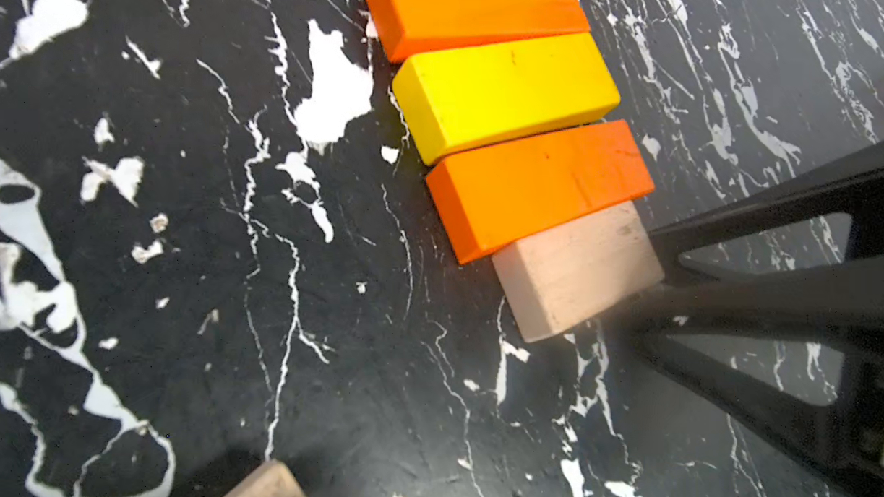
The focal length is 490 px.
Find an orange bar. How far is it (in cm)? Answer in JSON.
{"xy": [508, 190], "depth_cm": 15.1}
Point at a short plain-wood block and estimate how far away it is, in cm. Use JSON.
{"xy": [571, 271], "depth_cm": 15.3}
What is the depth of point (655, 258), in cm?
17.3
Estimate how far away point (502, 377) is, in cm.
14.9
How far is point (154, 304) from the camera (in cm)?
11.4
